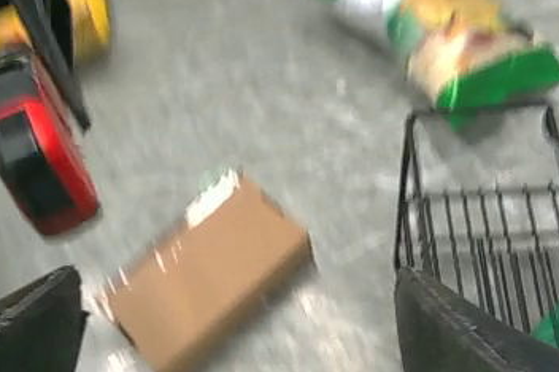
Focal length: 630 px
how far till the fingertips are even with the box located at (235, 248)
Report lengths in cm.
Roughly 25.0 cm.
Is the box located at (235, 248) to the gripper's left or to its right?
Left.
